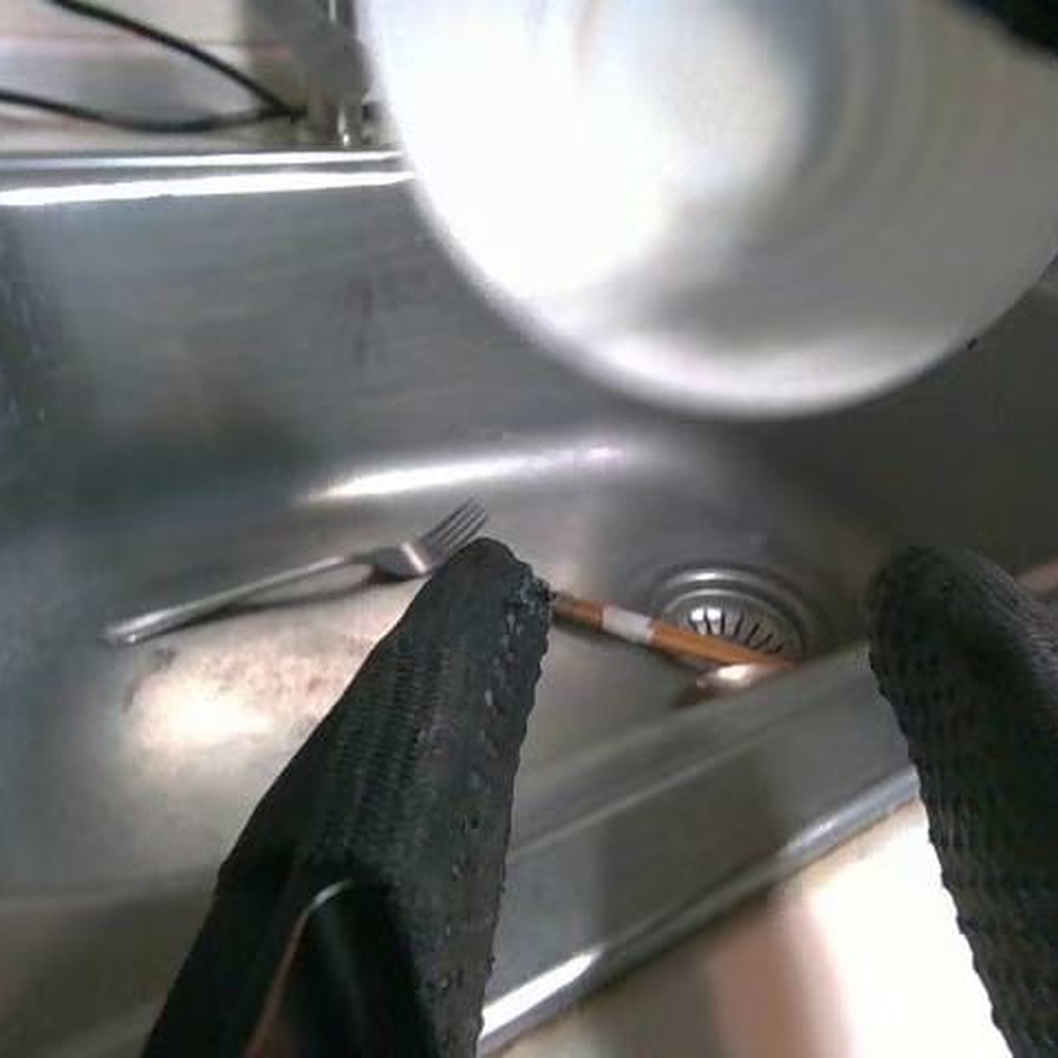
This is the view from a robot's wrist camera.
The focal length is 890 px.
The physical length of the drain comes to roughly 0.085 m.
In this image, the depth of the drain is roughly 0.489 m.
